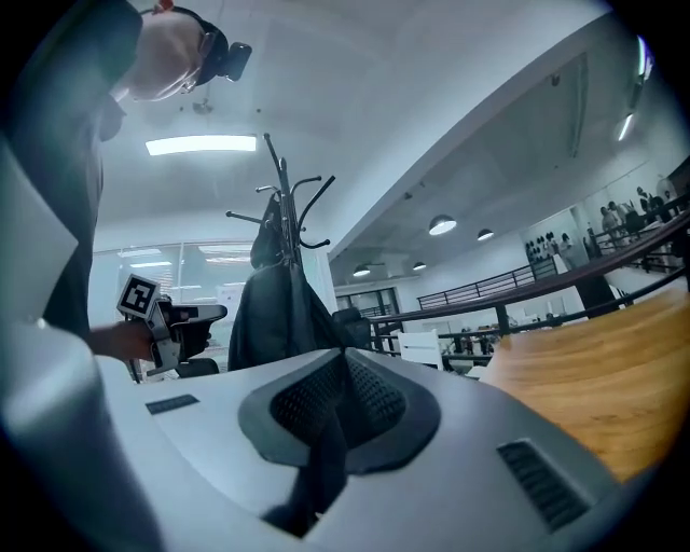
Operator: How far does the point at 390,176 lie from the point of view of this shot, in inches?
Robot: 52.8
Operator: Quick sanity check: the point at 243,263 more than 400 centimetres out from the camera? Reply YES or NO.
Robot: NO
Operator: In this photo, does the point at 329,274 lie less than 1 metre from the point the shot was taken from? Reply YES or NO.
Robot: NO
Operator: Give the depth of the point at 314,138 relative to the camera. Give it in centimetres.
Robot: 190.0
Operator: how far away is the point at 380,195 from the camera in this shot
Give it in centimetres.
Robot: 148.5
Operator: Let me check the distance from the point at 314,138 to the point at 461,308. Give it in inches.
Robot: 105.2
